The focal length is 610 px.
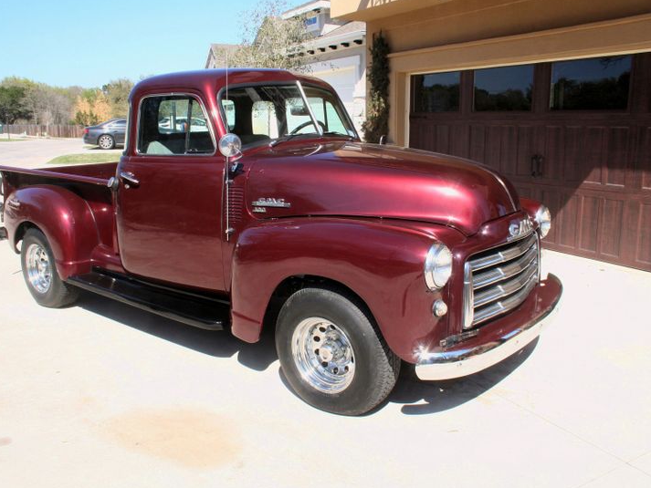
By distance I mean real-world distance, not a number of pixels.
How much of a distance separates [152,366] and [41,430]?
1026 millimetres

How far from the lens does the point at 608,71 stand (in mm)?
6990

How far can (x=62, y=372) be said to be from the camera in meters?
4.47

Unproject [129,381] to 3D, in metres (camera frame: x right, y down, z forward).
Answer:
(-1.39, 0.98, 4.32)

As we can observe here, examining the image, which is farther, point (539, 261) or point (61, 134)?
point (61, 134)

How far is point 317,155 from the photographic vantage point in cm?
415

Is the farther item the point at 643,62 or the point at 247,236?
the point at 643,62

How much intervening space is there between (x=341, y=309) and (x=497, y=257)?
0.98m

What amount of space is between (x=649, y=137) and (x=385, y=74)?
14.0ft

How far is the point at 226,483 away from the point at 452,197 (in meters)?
1.99

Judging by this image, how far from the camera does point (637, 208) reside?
22.5ft

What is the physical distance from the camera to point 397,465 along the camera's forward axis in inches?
130

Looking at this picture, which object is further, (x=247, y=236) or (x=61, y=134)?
(x=61, y=134)

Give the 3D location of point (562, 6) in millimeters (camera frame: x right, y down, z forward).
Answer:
(2726, -2728, 7140)

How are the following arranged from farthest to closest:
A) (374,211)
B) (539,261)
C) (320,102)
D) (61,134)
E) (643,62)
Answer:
1. (61,134)
2. (643,62)
3. (320,102)
4. (539,261)
5. (374,211)

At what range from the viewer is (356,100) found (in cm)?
1128

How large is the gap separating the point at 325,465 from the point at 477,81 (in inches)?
262

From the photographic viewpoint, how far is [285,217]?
395 cm

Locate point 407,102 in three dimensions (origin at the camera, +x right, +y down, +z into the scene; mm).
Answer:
(1306, -2253, 9828)

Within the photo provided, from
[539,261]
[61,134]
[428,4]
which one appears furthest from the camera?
[61,134]

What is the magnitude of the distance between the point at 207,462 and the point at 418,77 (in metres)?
7.69

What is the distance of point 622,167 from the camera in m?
6.98

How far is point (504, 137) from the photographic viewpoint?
27.0ft
